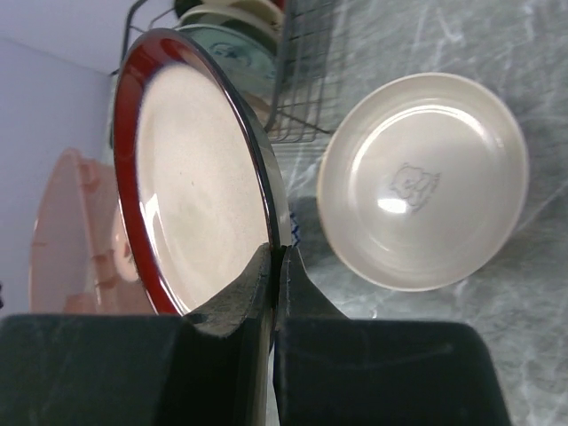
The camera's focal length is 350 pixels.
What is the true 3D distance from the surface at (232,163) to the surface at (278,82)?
~18.8 cm.

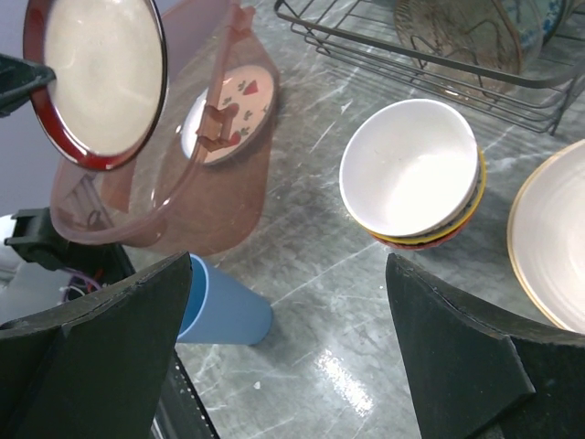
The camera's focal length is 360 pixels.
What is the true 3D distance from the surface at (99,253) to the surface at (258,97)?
~40.0 cm.

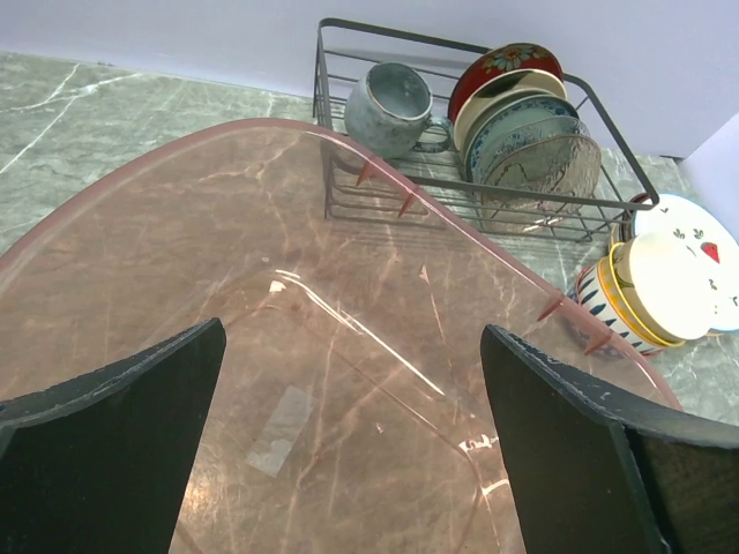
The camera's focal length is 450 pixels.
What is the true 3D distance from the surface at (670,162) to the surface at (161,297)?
~91.6 cm.

